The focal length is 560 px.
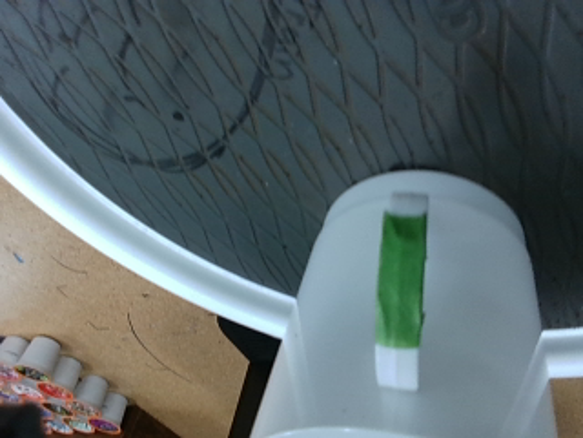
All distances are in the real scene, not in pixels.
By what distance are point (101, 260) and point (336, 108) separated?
18.27 inches

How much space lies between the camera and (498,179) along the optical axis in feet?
0.52

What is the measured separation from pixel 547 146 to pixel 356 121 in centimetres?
5.1

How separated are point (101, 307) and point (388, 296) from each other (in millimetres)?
596

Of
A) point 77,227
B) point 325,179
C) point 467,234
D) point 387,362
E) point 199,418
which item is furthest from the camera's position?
point 199,418

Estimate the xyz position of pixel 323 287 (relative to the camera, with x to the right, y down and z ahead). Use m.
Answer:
(0.006, 0.018, 0.141)

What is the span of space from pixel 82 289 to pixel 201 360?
16.7 centimetres

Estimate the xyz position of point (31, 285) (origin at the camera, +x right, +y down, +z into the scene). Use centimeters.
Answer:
(-30.2, 7.6, 63.0)

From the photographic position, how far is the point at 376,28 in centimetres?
13.5

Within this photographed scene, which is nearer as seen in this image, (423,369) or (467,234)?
(423,369)

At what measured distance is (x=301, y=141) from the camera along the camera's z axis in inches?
6.47

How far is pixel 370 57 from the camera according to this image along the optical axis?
14.0 centimetres

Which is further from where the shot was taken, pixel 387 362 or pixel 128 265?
pixel 128 265

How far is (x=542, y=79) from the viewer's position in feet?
0.44

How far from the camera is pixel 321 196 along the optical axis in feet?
0.58

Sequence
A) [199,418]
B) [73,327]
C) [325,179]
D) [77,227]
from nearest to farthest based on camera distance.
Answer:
[325,179] < [77,227] < [73,327] < [199,418]

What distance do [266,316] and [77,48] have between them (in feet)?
0.38

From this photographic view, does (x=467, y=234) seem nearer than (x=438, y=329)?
No

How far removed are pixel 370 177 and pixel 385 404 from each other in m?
0.08

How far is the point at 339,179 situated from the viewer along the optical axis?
0.17m

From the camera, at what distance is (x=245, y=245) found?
0.666 feet

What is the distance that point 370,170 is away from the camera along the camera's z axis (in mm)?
167

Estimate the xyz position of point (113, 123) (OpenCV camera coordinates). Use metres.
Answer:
(-0.058, -0.029, 0.174)
